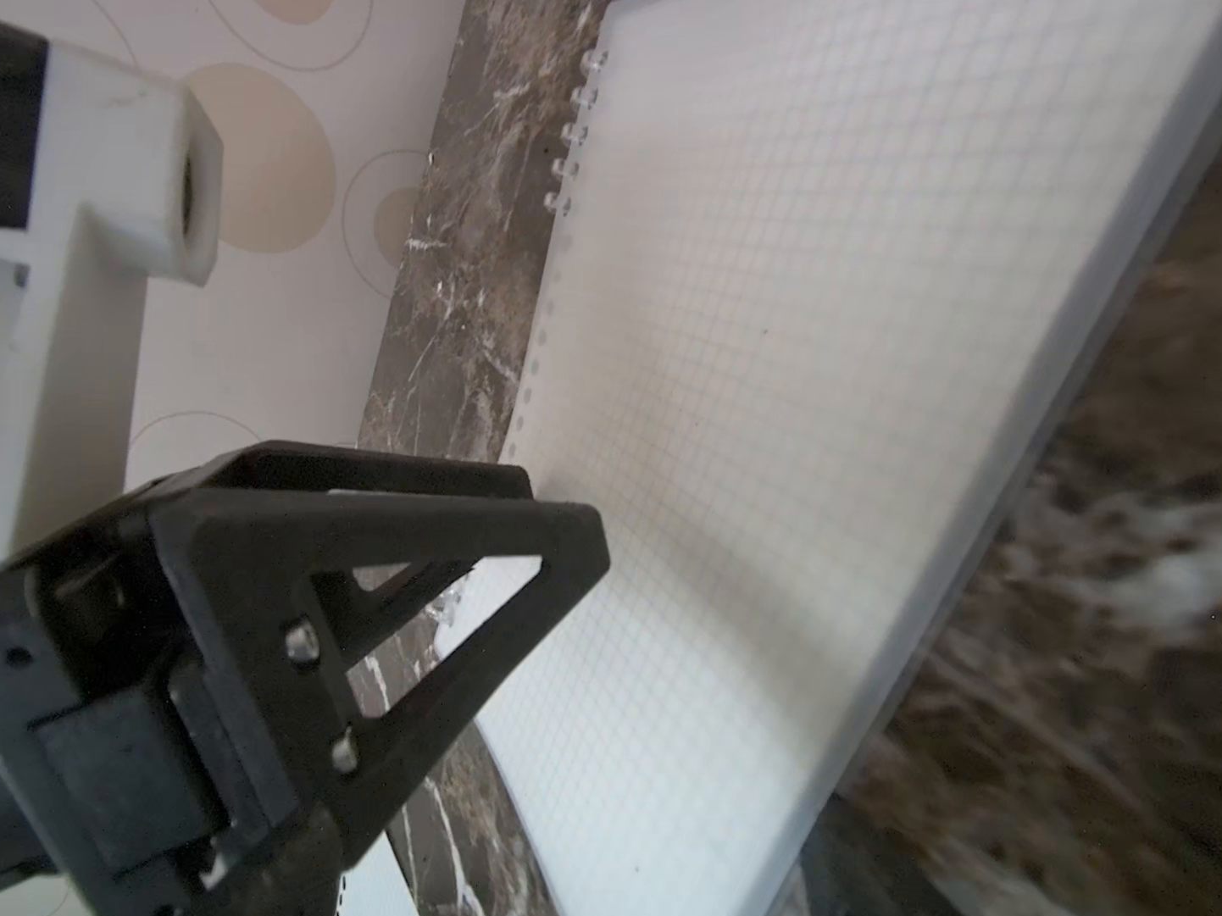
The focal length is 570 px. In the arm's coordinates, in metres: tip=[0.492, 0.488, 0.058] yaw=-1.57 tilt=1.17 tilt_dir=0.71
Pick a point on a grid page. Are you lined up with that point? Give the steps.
Grid page: pixel (849, 192)
Spot straight below the gripper: (727, 809)
Offset right in the image ~ 0.045 m
Offset up in the image ~ 0.106 m
Image right, in the arm's axes = (cos(yaw), sin(yaw)) = (cos(-1.57), sin(-1.57)) = (0.001, -1.000)
Image up, in the arm's axes = (-sin(yaw), cos(yaw)) = (1.000, 0.001)
Move = offset right * image right + offset up * image up = 0.045 * (0.001, -1.000) + 0.106 * (1.000, 0.001) = (0.106, -0.045) m
Target = tip + move = (0.492, 0.488) + (0.106, -0.045) = (0.598, 0.443) m
Distance to move = sqrt(0.106**2 + (-0.045)**2) = 0.115 m
Lined up (within 0.02 m)? 0.115 >= 0.02, so no
